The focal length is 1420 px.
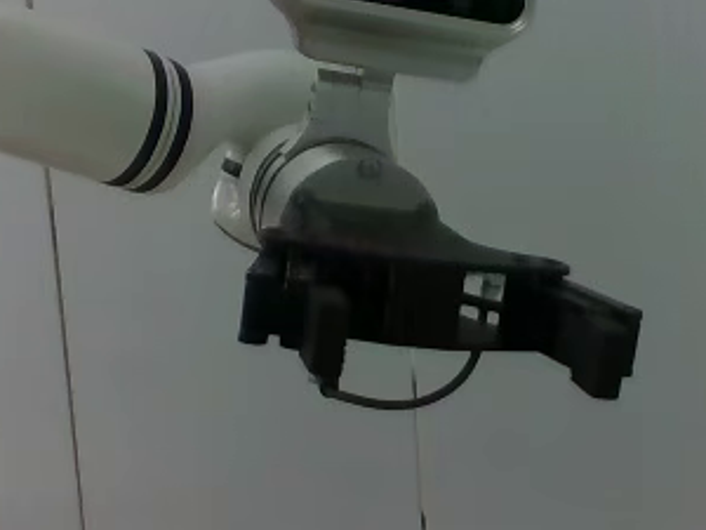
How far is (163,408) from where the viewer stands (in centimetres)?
150.3

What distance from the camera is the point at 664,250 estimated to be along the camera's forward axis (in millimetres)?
1399

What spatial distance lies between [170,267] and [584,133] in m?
0.438

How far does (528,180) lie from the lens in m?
1.398

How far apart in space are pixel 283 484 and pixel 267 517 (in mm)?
42

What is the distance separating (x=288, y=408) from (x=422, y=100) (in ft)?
1.154

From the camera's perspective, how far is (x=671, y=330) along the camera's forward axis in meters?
1.415

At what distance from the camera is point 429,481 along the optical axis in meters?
1.486

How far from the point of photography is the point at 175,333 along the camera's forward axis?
1481 millimetres

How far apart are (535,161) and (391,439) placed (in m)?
0.328

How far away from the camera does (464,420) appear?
1.465 m

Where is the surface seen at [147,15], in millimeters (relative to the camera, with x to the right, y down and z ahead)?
(-194, -237, 1387)

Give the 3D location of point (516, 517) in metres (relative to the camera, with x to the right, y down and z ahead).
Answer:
(0.171, 0.265, 1.480)

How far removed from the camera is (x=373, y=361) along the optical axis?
56.80 inches

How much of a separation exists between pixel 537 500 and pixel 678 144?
397 mm

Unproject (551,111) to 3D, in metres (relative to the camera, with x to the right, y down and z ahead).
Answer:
(0.193, -0.149, 1.380)

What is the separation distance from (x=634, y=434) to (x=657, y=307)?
0.137m

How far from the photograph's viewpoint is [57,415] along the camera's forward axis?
4.977ft
